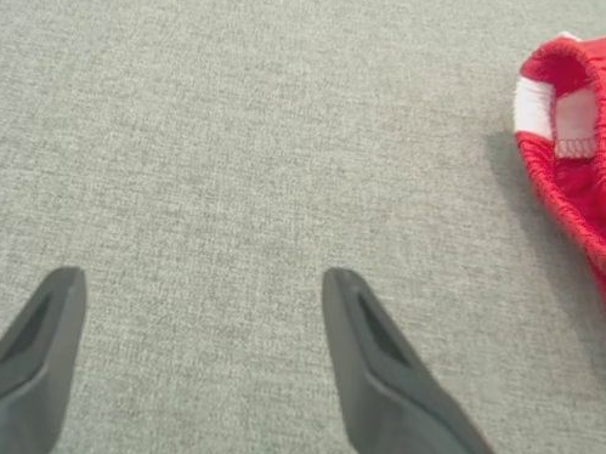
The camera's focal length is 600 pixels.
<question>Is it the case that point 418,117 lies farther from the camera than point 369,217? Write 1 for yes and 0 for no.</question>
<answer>1</answer>
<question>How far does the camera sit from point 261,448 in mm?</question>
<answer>139 mm</answer>
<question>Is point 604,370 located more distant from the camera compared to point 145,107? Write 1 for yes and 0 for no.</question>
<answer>0</answer>
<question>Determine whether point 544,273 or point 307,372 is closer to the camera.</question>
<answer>point 307,372</answer>
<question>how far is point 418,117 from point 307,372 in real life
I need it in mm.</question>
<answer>121 mm</answer>
